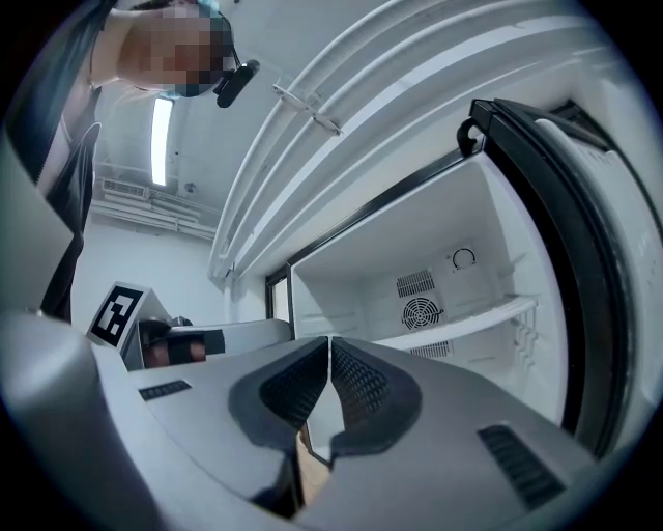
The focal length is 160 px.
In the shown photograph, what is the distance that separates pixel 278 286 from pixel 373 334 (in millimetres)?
1840

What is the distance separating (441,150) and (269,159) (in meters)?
1.028

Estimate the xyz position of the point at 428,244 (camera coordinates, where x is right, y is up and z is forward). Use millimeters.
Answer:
(195, 34, 282)

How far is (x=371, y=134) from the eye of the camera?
76.1 centimetres

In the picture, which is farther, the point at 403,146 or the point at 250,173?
the point at 250,173

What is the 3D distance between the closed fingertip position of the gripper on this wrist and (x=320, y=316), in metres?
0.247

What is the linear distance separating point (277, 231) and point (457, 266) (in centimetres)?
156.2

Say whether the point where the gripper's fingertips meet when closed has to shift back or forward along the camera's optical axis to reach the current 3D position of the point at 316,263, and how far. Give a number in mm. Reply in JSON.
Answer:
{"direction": "forward", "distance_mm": 212}

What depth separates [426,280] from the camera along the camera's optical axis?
12.38 inches

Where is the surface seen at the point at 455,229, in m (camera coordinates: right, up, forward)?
(0.220, 0.055, 0.230)

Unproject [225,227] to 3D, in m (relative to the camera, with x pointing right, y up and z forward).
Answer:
(-1.032, 0.325, 1.332)

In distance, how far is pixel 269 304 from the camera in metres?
2.027

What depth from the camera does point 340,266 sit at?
13.28 inches

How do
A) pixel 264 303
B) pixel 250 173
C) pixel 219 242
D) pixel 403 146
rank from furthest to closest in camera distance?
1. pixel 264 303
2. pixel 219 242
3. pixel 250 173
4. pixel 403 146

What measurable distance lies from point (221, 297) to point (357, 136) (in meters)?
2.962

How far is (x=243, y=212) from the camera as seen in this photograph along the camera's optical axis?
1.287m

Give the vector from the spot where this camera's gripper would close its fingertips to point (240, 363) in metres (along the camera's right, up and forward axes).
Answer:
(-0.036, 0.004, -0.046)

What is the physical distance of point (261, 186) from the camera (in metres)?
1.041

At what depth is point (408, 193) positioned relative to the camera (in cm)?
16.6

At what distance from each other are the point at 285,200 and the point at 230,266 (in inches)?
62.51

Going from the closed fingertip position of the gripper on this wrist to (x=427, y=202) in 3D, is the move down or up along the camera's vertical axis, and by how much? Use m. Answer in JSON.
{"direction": "up", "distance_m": 0.126}

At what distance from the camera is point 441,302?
280 millimetres

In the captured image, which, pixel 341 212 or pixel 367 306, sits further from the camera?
pixel 341 212

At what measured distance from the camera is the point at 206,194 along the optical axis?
224.5 centimetres

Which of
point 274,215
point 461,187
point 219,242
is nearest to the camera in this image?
point 461,187

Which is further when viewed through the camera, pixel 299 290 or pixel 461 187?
pixel 299 290

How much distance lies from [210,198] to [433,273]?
3.408m
